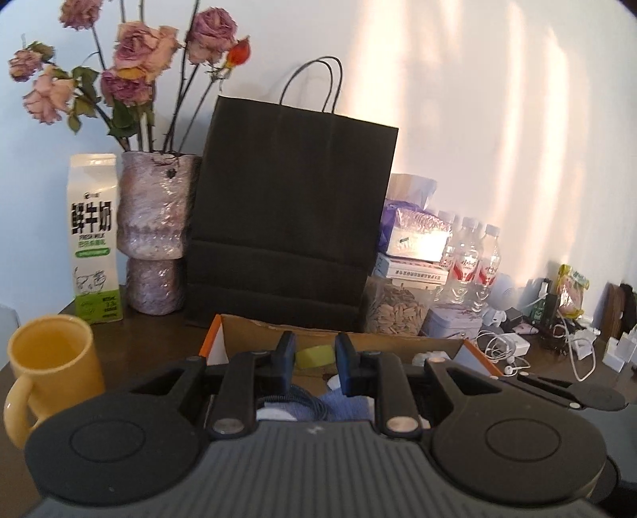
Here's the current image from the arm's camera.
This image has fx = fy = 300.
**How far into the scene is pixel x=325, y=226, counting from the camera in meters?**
0.398

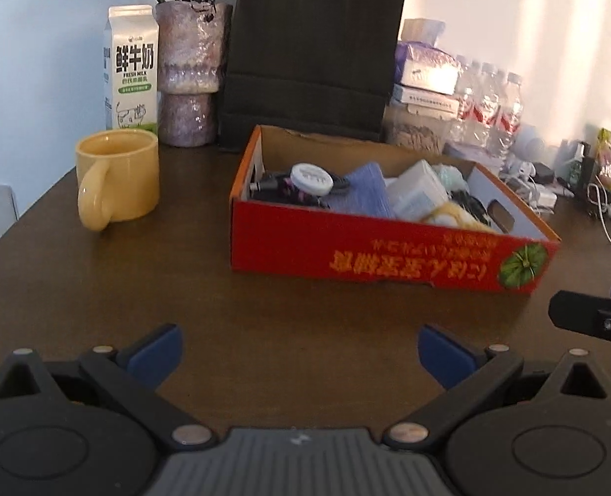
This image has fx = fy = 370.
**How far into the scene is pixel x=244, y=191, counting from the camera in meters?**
0.321

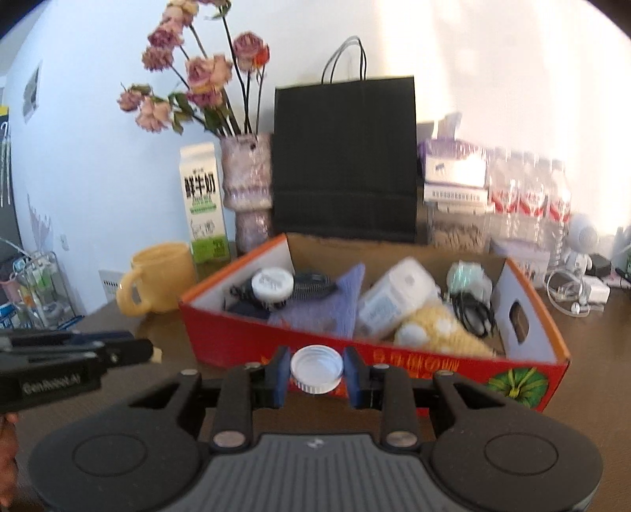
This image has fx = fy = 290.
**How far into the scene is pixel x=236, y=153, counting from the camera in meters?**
0.493

